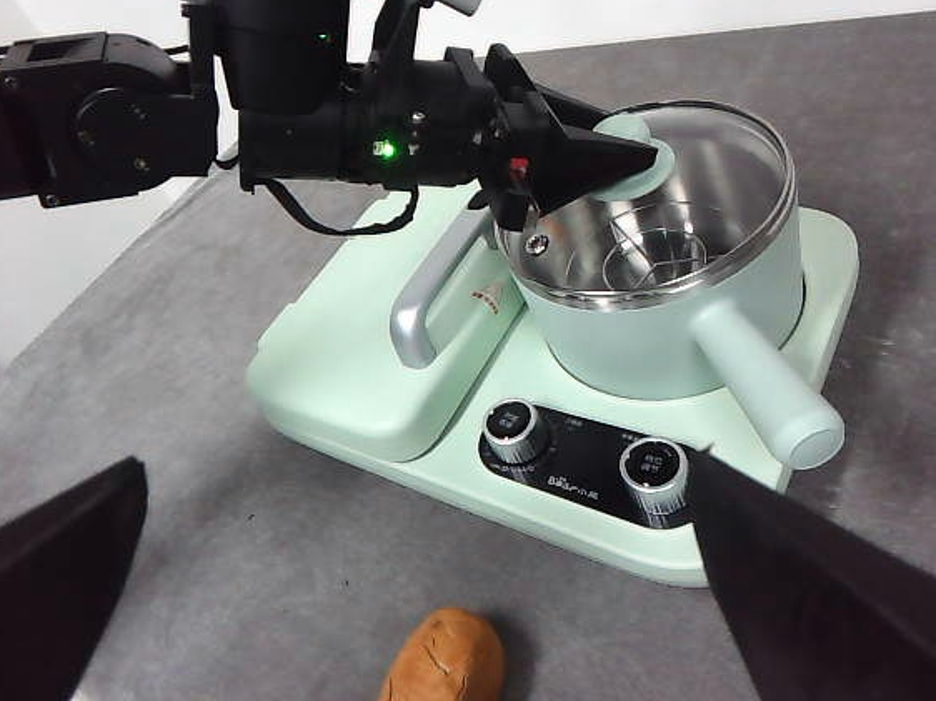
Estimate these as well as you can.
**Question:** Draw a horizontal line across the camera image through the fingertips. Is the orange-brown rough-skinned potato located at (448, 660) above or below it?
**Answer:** Below.

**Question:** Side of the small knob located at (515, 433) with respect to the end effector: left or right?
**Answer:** Right.

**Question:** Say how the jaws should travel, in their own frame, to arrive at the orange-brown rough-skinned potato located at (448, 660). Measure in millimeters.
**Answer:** Right: 15 mm, down: 231 mm and forward: 180 mm.

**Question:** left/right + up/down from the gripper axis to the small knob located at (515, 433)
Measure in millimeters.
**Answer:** Right: 55 mm and down: 152 mm.

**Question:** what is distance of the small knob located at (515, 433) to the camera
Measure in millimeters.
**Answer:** About 423 mm.

